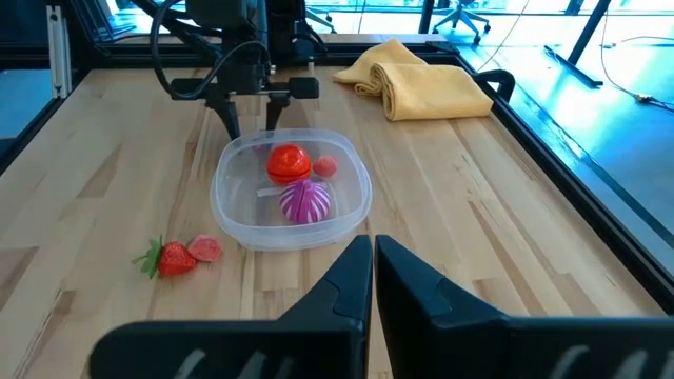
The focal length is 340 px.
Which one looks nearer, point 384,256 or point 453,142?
point 384,256

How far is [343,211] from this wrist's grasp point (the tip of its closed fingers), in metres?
0.305

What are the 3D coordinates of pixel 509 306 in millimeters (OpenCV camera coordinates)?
(165, 115, 338)

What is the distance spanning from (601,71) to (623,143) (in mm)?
1136

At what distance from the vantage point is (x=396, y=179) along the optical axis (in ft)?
1.532

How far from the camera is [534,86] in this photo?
9.318 ft

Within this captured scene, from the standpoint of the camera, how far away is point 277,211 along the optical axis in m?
0.411

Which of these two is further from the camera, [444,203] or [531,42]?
[531,42]

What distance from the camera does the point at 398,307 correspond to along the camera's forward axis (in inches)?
2.99

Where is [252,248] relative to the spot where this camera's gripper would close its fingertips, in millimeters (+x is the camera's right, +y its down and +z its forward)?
(-109, 44, 259)

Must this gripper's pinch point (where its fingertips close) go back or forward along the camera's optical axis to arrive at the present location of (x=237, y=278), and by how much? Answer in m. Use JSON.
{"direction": "forward", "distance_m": 0.232}

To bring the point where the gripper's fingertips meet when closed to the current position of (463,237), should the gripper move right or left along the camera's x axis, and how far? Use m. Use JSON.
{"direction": "right", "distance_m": 0.131}

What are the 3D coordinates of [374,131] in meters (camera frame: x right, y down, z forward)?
(0.050, -0.096, 0.551)

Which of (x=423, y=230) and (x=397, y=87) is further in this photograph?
(x=397, y=87)

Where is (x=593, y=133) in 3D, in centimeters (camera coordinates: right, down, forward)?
(174.9, -40.5, 236.7)

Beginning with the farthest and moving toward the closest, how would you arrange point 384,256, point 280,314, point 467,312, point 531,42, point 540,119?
point 531,42 → point 540,119 → point 280,314 → point 384,256 → point 467,312

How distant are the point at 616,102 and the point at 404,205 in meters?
3.195

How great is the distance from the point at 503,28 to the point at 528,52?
340 mm

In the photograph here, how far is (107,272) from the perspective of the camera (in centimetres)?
33.7

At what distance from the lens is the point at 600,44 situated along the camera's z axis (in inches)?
128.97

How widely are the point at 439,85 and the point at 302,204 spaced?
373 mm

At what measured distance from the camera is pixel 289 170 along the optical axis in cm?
41.0

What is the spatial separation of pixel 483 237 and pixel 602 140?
8.229 ft

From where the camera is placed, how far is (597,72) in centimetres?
300.6

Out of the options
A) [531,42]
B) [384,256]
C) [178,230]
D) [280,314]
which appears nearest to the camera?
[384,256]

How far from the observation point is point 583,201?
438mm

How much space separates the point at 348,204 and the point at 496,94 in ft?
1.333
